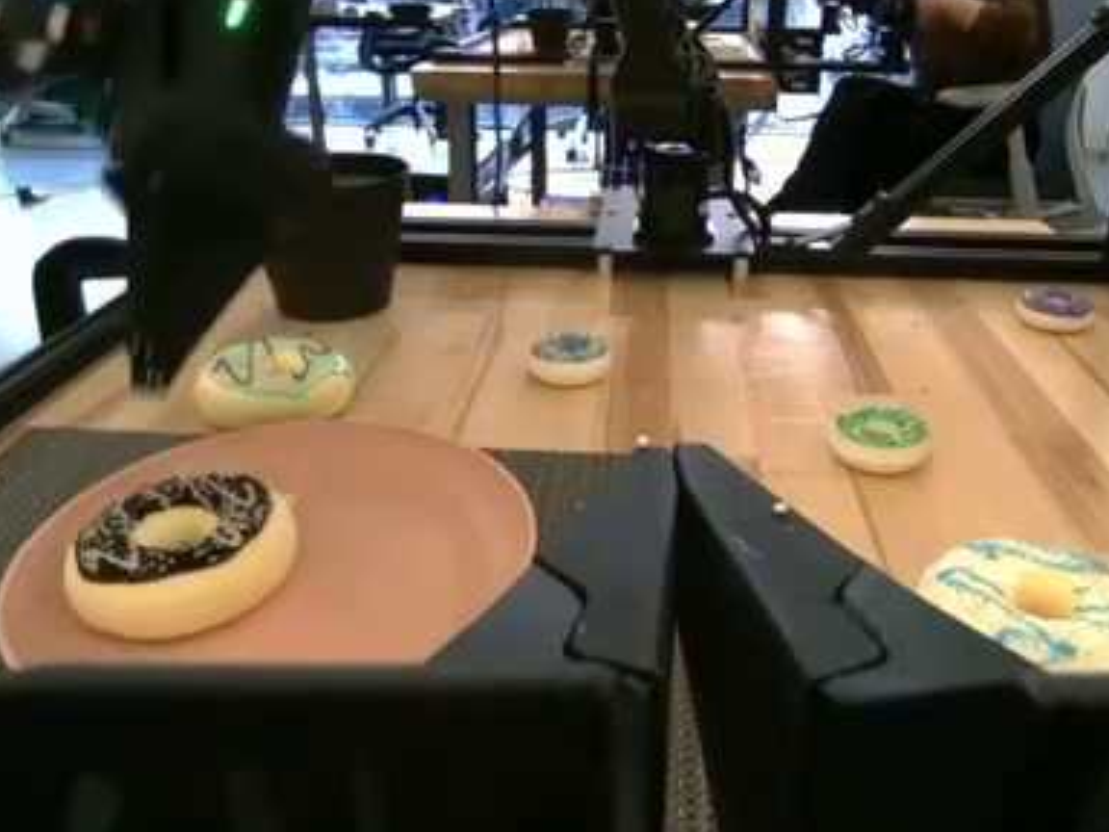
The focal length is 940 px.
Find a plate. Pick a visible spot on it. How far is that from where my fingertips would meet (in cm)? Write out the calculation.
Where the fingertips would meet: pixel (680, 494), depth ≈ 11.0 cm
Plate: pixel (420, 521), depth ≈ 40.4 cm
Forward = object depth - fingertip depth = 40.4 - 11.0 = 29.4 cm
Right of the fingertips ≈ -8.5 cm
Down from the fingertips ≈ 6.3 cm
Straight-line distance = √(forward² + right² + down²) = √(29.4² + (-8.5)² + 6.3²) = 31.2 cm
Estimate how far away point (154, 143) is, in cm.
25.3
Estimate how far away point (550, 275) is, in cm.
73.5
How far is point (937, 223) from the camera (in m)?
0.804
